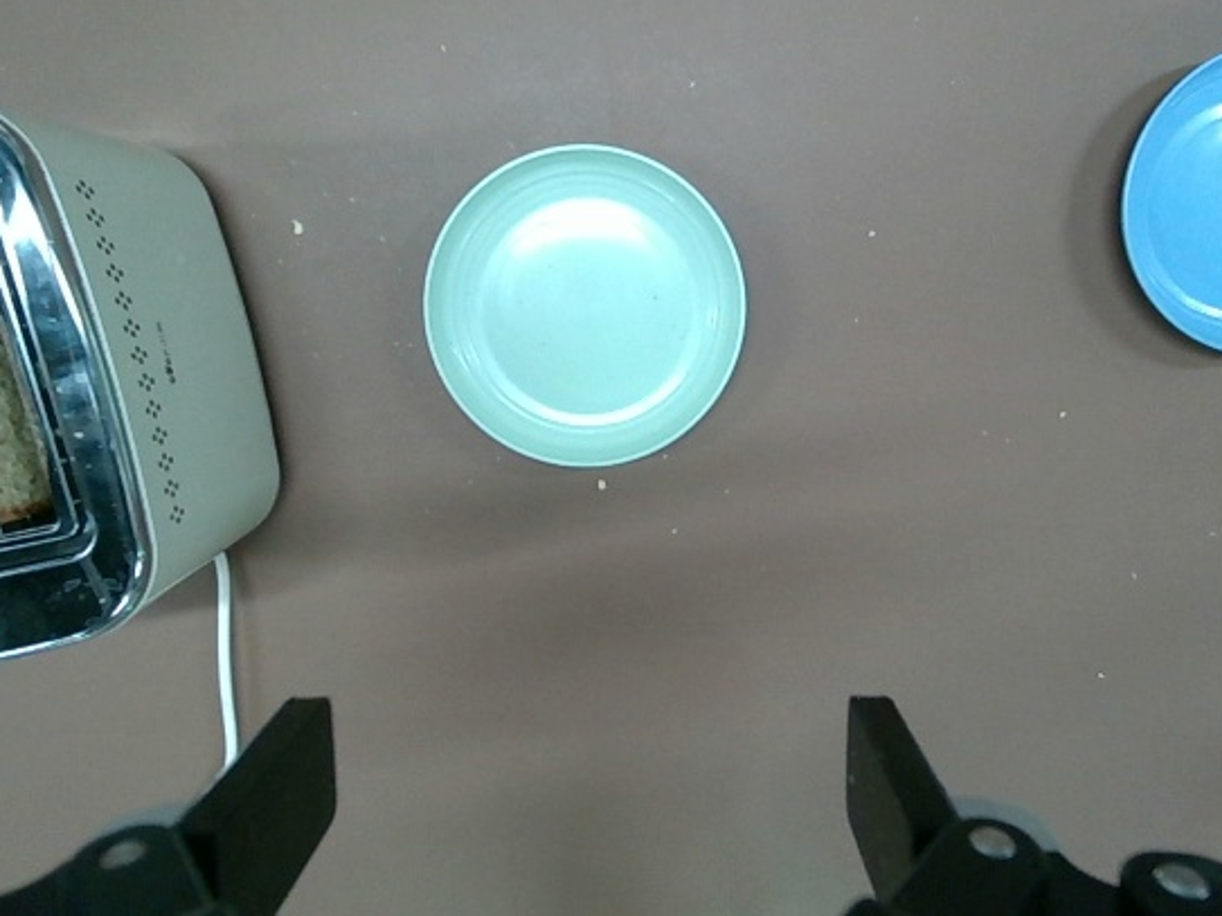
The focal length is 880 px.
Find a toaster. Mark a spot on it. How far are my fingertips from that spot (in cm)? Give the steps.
Where the fingertips would meet: at (593, 715), depth ~ 16.4 cm
Toaster: at (93, 241), depth ~ 39.6 cm
Forward = object depth - fingertip depth = 39.6 - 16.4 = 23.2 cm
Right of the fingertips ~ -24.4 cm
Down from the fingertips ~ -12.8 cm
Distance = sqrt(forward**2 + right**2 + down**2) = sqrt(23.2**2 + (-24.4)**2 + (-12.8)**2) = 36.0 cm
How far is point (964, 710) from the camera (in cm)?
61.4
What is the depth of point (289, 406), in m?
0.565
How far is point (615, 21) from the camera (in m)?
0.540
